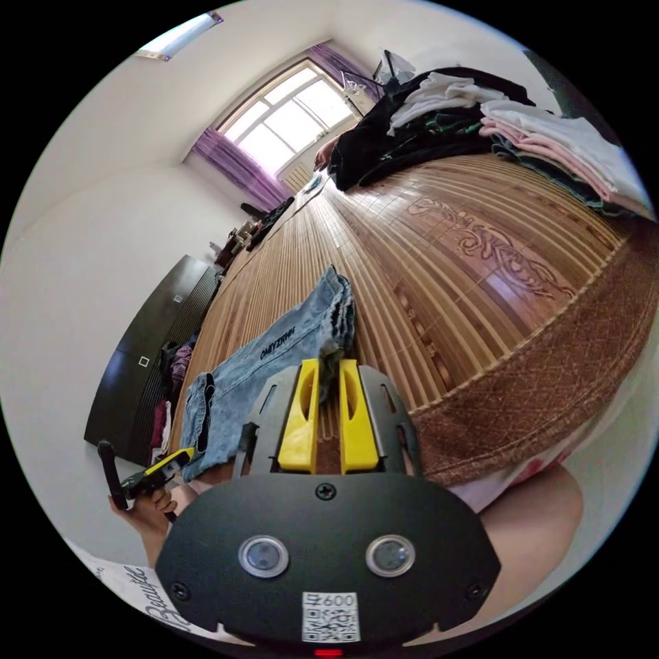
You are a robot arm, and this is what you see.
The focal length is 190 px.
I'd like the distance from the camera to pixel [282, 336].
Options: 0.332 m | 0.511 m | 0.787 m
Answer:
0.332 m
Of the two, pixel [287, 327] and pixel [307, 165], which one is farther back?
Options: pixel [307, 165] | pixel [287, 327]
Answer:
pixel [307, 165]
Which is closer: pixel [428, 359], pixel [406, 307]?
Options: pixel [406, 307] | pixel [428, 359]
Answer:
pixel [428, 359]
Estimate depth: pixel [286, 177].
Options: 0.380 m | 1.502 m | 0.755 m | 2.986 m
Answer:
2.986 m
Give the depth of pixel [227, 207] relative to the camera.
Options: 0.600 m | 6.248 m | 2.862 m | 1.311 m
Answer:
2.862 m
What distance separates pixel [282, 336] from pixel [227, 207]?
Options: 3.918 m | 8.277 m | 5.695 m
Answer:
3.918 m
